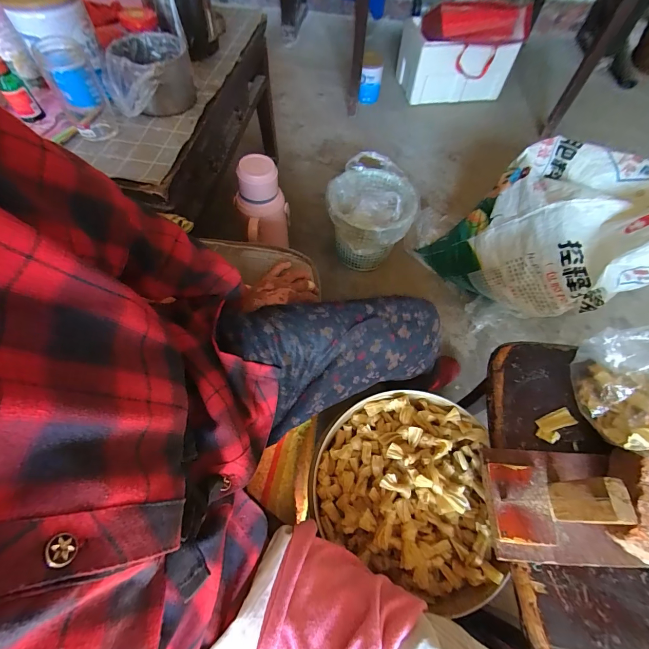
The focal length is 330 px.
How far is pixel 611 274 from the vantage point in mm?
665

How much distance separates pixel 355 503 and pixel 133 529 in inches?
14.55

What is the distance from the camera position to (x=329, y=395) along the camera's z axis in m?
0.459

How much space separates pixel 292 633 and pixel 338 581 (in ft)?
0.216

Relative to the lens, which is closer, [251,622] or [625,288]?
[251,622]

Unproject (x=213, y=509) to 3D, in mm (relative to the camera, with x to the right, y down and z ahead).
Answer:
(-106, 176, 319)

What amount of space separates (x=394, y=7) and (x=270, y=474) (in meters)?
2.679

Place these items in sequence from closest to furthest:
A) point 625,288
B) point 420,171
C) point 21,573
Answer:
point 21,573, point 625,288, point 420,171

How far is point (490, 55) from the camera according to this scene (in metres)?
1.429

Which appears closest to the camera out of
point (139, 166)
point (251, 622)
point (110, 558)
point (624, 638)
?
point (110, 558)

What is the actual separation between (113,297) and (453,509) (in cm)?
48.0

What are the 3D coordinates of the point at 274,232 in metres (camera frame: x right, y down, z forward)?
(-0.135, -0.251, 0.908)

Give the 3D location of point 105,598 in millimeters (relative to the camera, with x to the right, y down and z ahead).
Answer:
(-134, 167, 204)

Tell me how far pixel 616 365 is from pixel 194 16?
3.573 feet

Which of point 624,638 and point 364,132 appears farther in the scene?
point 364,132

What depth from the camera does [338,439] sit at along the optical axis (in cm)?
56.2

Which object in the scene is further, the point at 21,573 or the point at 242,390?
the point at 242,390

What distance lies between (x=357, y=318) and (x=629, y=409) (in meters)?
0.364

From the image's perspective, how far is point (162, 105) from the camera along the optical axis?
2.272ft

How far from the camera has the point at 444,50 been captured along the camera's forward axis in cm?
144.3

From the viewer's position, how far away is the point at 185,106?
0.731 metres

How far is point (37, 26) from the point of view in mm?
592

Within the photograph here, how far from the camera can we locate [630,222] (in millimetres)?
672
